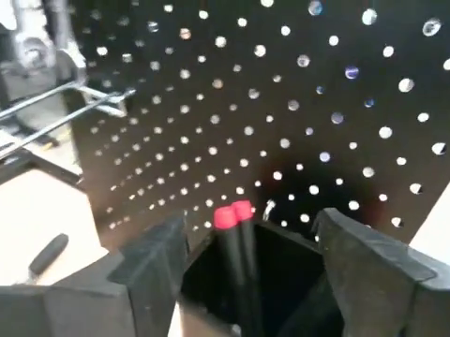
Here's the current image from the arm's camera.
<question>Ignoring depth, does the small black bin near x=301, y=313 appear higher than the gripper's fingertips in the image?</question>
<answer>no</answer>
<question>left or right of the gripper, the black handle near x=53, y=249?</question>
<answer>left</answer>
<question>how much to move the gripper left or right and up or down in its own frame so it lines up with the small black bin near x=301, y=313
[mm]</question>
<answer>right by 35, then down by 91</answer>
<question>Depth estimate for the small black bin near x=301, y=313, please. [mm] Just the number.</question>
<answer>184</answer>
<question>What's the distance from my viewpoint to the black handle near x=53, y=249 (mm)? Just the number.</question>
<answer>404</answer>
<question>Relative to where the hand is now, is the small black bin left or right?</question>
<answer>right</answer>
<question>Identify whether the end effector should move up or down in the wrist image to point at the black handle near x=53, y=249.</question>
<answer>down</answer>
